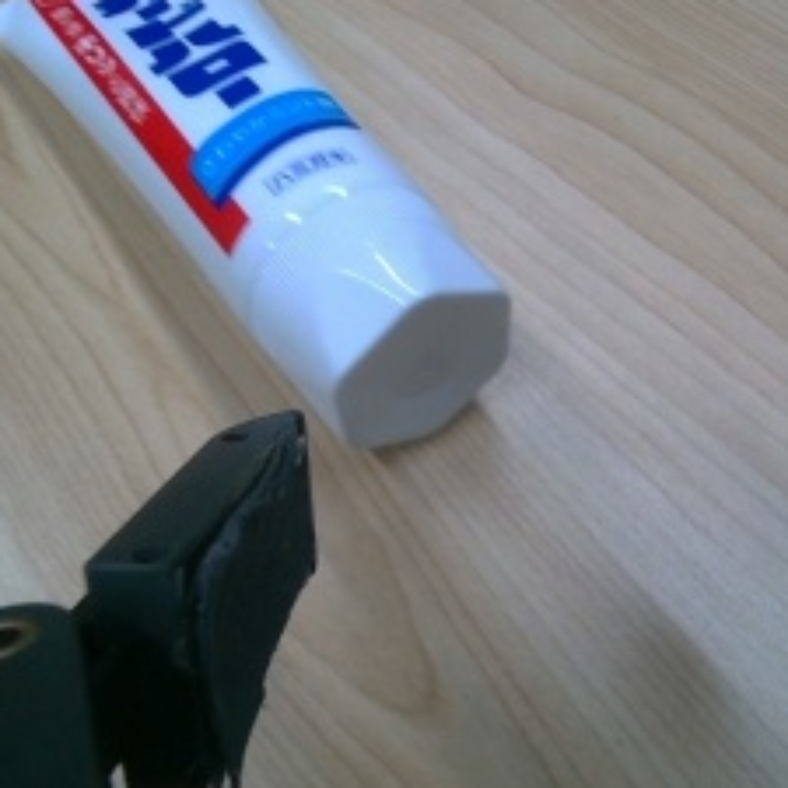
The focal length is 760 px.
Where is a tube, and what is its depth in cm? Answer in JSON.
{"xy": [243, 190], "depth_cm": 12.4}
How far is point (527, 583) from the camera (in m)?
0.132
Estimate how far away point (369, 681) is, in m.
0.124
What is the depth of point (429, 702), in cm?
12.2
